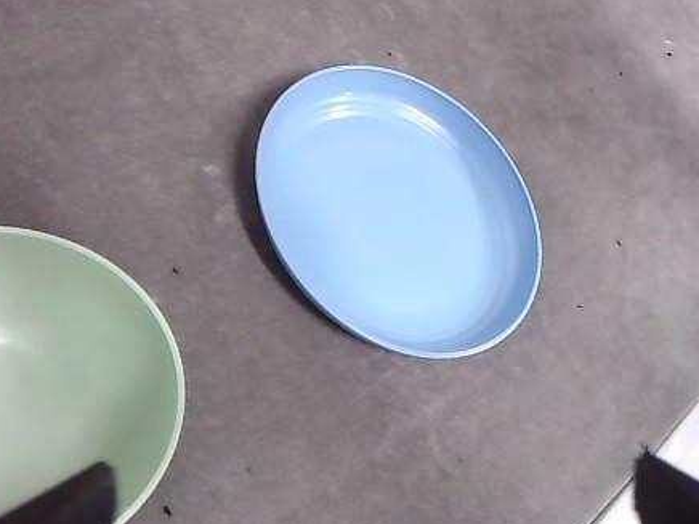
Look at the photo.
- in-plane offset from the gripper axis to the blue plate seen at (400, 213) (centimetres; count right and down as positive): 1, 4
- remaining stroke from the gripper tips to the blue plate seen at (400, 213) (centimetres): 35
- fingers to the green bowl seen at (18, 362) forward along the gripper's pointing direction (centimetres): 20
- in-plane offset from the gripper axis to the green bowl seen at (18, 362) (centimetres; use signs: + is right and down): -16, 7
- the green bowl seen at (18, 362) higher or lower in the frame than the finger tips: higher
